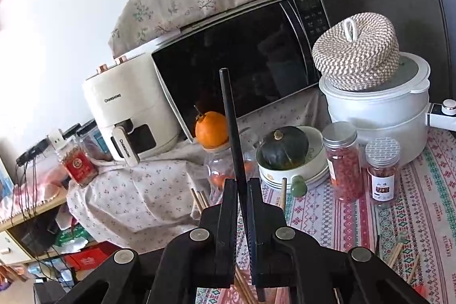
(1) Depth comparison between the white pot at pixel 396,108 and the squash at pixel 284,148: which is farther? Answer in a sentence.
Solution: Of the white pot at pixel 396,108 and the squash at pixel 284,148, the more remote from the camera is the squash.
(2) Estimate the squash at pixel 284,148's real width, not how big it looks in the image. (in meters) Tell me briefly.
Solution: The width of the squash at pixel 284,148 is 0.104 meters.
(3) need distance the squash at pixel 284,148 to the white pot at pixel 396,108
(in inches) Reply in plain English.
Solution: Straight-line distance, the squash at pixel 284,148 to the white pot at pixel 396,108: 9.0 inches.
